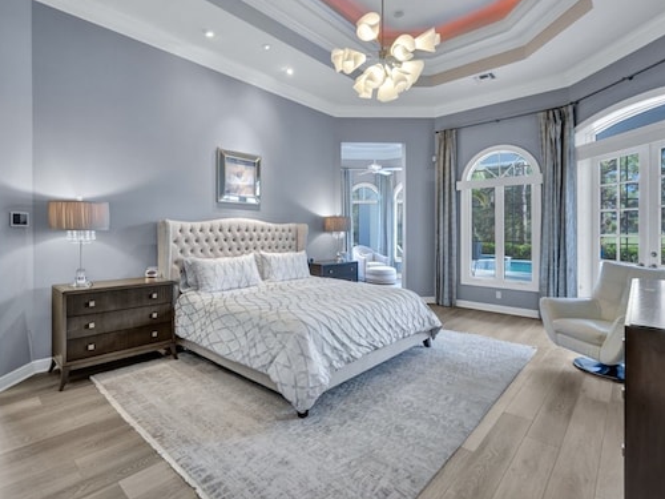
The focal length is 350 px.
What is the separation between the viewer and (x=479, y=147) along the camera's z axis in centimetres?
572

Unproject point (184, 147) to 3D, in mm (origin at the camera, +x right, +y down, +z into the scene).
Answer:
(-1720, -1182, 3873)

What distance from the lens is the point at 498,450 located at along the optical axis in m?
2.12

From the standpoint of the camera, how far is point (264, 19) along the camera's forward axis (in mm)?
3588

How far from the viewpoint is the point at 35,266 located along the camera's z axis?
9.30 ft

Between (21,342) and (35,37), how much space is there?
257 cm

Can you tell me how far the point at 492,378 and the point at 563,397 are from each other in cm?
49

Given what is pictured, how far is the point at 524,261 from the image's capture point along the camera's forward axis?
5471mm

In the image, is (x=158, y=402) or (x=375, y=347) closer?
(x=158, y=402)

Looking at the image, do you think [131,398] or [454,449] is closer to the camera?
[454,449]

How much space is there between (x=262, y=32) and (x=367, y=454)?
393 centimetres

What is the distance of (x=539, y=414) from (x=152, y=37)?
4821 mm

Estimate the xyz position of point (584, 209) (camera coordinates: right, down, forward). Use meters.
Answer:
(3.28, -0.53, 4.81)

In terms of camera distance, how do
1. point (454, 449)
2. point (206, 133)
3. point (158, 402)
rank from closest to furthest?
1. point (454, 449)
2. point (158, 402)
3. point (206, 133)

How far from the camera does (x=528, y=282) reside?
5.39m

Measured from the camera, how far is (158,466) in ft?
6.04

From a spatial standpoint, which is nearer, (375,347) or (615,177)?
(375,347)

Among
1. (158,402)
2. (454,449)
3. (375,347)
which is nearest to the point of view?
(454,449)

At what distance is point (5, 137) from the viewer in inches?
100

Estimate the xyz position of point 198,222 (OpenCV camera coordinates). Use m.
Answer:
(-1.57, -0.31, 3.94)

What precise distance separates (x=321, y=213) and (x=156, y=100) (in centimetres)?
298

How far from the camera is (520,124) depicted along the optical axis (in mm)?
5349

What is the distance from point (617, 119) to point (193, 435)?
5.47 m
